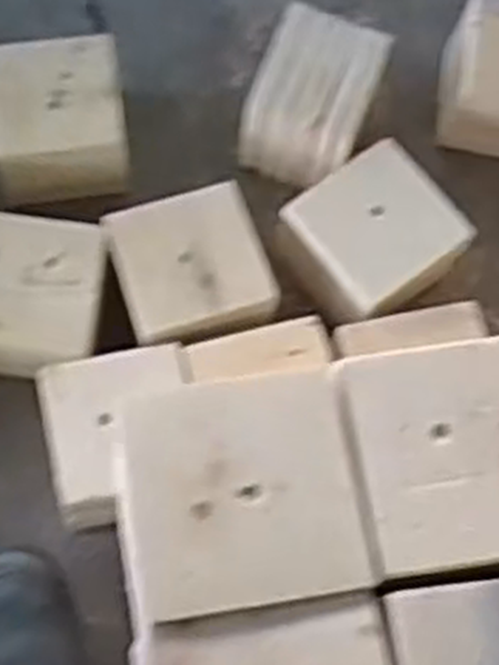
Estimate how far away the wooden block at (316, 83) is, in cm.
80.8
